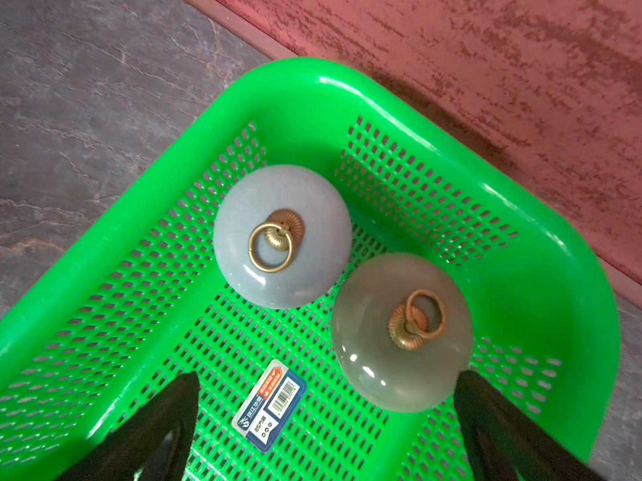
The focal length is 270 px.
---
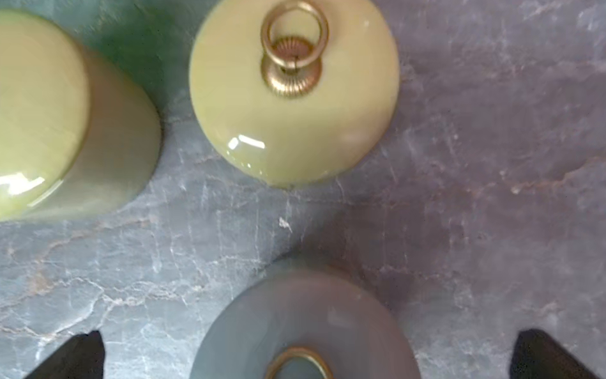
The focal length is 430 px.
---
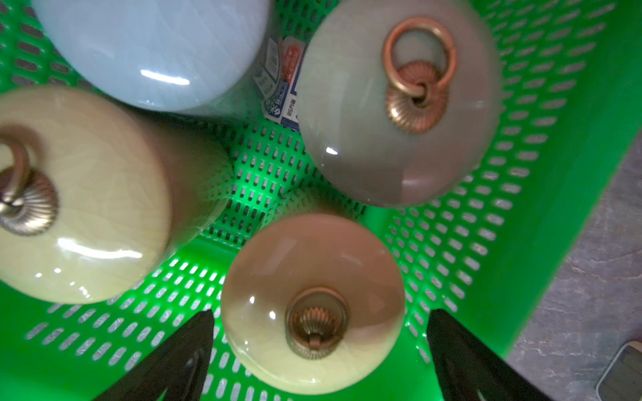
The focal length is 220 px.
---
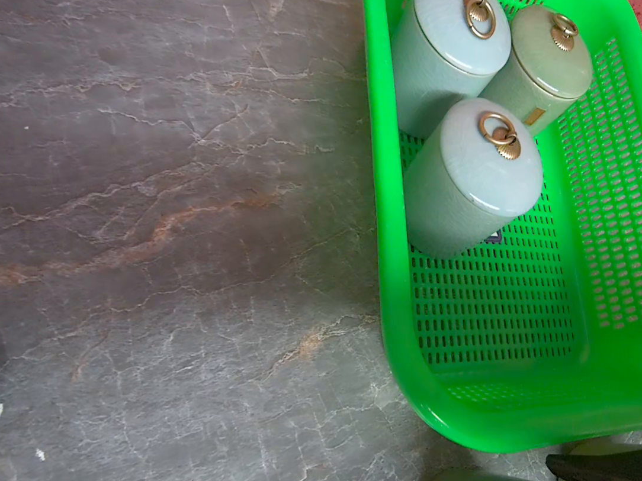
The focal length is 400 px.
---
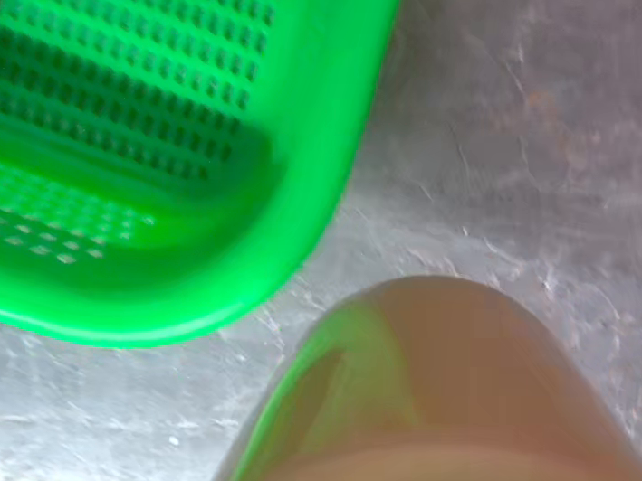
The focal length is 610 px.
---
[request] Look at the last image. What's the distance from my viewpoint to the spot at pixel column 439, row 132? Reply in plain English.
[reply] Approximately 0.279 m.
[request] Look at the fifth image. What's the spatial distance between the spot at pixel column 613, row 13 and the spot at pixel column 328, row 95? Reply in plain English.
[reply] ~0.176 m
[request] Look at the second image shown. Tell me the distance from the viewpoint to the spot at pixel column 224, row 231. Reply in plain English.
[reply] Its depth is about 0.244 m.
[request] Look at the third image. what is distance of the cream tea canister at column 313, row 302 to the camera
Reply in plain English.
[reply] Close to 0.083 m.
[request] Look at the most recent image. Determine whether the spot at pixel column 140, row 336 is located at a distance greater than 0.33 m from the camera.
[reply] no
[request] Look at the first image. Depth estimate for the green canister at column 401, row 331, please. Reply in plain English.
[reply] Approximately 0.141 m.
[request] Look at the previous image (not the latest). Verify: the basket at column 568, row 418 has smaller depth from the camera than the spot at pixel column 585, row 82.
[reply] yes
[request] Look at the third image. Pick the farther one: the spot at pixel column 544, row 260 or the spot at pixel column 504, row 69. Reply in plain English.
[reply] It would be the spot at pixel column 504, row 69.
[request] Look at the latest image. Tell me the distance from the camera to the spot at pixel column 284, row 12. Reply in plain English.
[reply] The camera is 0.276 m from the spot at pixel column 284, row 12.
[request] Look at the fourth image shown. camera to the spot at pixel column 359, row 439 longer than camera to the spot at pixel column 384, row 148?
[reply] yes
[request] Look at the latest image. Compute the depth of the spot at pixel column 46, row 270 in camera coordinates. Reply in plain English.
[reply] Maybe 0.191 m.
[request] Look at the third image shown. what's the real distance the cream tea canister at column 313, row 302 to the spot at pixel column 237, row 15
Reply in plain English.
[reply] It comes to 0.097 m.
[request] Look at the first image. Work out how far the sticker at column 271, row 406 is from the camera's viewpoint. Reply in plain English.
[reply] It's 0.215 m away.
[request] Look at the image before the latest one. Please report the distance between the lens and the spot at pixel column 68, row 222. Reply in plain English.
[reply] It's about 0.270 m away.
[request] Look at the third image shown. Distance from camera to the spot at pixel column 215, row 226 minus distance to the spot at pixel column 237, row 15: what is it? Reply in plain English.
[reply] 0.102 m more distance.
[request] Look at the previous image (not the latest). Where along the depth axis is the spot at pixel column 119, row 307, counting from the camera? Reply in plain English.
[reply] It's roughly 0.258 m from the lens.
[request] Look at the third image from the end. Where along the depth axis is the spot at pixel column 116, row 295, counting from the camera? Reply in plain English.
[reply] 0.090 m.
